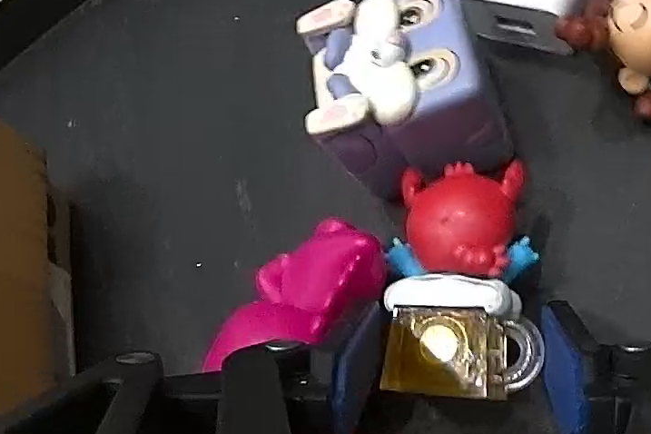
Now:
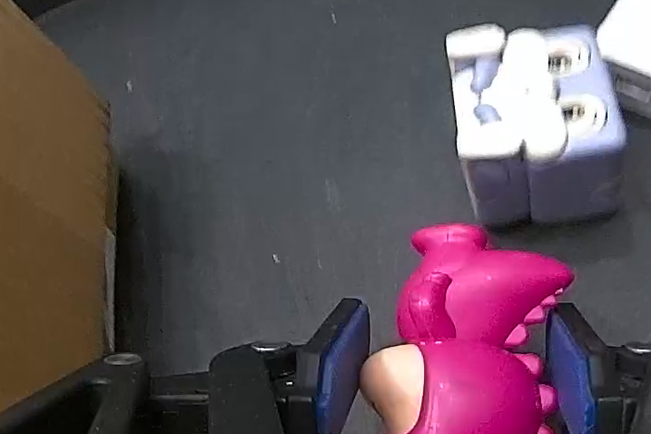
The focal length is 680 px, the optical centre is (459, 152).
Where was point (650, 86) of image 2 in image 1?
[531, 19]
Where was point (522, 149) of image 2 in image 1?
[371, 115]
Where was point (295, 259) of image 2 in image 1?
[217, 263]
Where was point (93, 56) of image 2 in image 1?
[40, 105]
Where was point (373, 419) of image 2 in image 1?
hidden
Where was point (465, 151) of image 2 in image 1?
[314, 128]
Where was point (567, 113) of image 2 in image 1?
[417, 68]
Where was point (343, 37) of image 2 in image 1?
[246, 37]
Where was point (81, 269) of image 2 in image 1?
[21, 308]
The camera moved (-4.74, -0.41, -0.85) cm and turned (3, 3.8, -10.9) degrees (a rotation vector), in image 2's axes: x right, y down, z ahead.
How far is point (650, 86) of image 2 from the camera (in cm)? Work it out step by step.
Same point in image 1: (531, 19)
Lens distortion: small
With the camera's turn undone = (531, 19) rotated by (-3, -3.8, 10.9) degrees = (506, 68)
Shift in x = 506 − 650 = -144 px
Pixels from centre = 506 − 459 = 47 px
Depth = (focal length × move right − pixels from centre × move ahead) ÷ shift = (680 × (-4.74) − 47 × (-0.85)) ÷ (-144) = (-3223.2 − (-39.95)) ÷ (-144) = -3183.25 ÷ (-144) = 22.1 cm
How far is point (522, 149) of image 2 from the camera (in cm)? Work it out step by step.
Same point in image 1: (371, 115)
Lens distortion: small
With the camera's turn undone = (371, 115) rotated by (-3, -3.8, 10.9) degrees = (330, 130)
Shift in x = 330 − 522 = -192 px
Pixels from centre = 330 − 459 = -129 px
Depth = (focal length × move right − pixels from centre × move ahead) ÷ shift = (680 × (-4.74) − (-129) × (-0.85)) ÷ (-192) = (-3223.2 − 109.65) ÷ (-192) = -3332.85 ÷ (-192) = 17.4 cm
